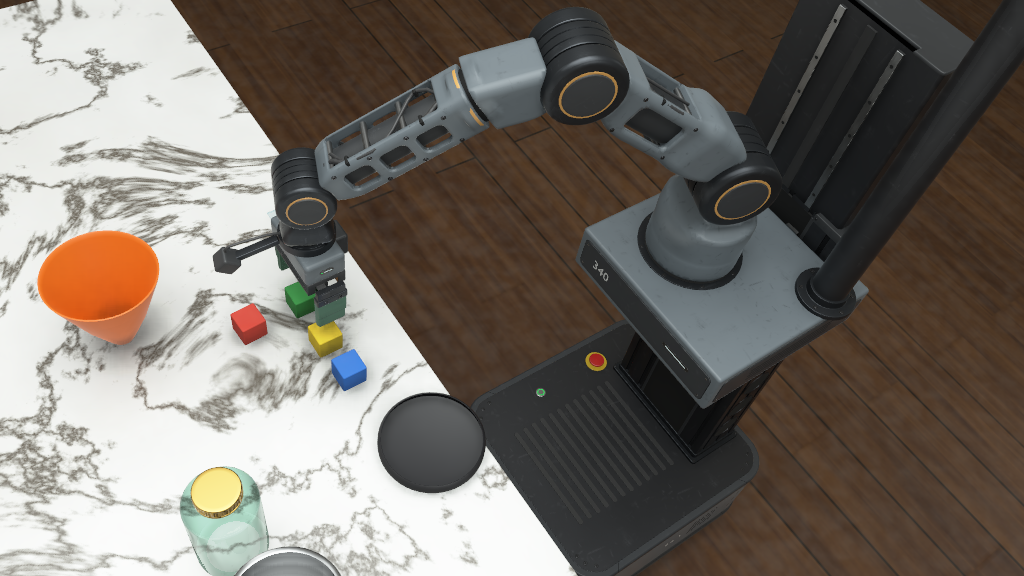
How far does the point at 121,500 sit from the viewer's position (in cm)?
104.8

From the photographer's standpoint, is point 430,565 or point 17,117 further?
point 17,117

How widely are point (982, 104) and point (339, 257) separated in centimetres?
74.8

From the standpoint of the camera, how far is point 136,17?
5.019ft

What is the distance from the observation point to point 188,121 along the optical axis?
1408 mm

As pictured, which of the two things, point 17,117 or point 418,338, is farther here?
point 418,338

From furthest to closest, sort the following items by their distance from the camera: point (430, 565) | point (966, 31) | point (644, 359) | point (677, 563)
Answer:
point (966, 31)
point (677, 563)
point (644, 359)
point (430, 565)

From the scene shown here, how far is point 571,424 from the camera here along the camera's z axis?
1.90m

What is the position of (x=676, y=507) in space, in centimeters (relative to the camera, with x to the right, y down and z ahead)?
(33.1, 44.2, 182.4)

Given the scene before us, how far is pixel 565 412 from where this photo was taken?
6.291 feet

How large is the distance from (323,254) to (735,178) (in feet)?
1.70

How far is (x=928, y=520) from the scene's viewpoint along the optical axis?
2.17 metres

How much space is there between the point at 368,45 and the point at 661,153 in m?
2.02

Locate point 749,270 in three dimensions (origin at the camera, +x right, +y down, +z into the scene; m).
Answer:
(0.347, -0.026, 1.322)

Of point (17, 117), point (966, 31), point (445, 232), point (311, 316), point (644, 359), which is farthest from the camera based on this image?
point (966, 31)

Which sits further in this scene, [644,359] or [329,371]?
[644,359]

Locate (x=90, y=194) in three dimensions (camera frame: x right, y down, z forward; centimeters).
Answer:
(-60.5, -13.4, 129.9)

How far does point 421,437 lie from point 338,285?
21.8 centimetres

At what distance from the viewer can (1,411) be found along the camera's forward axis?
109.1 centimetres

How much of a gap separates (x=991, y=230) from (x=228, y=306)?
2440 mm

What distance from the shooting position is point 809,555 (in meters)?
2.08

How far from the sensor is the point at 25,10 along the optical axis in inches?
59.15

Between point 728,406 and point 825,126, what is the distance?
63.9 centimetres
